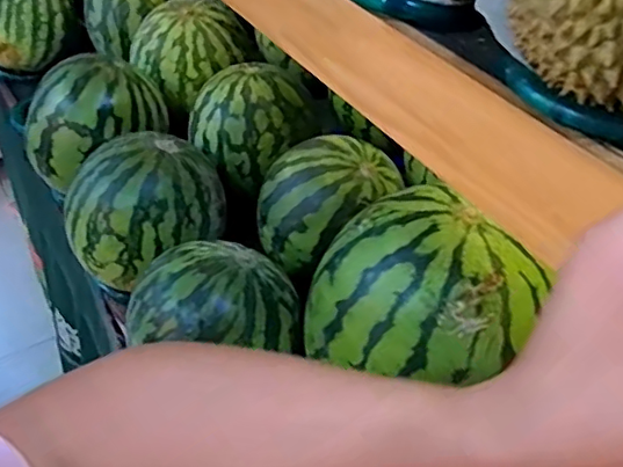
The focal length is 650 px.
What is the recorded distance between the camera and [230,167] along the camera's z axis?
951 mm

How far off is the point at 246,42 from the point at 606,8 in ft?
2.761

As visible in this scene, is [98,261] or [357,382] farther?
[98,261]

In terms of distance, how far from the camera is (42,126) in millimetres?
1013

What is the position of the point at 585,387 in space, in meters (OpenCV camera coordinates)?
(0.086, 0.048, 0.209)

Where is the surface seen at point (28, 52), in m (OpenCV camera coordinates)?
(-0.592, -0.378, 1.320)

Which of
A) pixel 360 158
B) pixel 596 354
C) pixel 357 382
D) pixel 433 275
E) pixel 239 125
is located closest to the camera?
pixel 596 354

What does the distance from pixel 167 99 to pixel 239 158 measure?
261 millimetres

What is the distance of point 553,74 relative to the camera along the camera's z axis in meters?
0.404

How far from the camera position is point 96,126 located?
3.216ft

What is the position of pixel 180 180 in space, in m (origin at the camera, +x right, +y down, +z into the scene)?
(-0.173, -0.070, 0.845)

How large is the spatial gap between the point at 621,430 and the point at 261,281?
0.540 metres

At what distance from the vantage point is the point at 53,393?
13.54 inches

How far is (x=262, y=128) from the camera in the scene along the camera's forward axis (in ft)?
3.038

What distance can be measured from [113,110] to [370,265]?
22.43 inches

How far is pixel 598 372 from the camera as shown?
208mm

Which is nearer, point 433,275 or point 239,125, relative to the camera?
point 433,275

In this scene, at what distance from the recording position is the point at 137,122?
1025 mm

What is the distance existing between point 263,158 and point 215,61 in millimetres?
257

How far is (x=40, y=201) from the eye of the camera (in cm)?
139.7

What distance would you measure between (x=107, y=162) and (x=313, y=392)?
63.5cm

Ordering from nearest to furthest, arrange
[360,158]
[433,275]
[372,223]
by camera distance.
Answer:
[433,275] < [372,223] < [360,158]
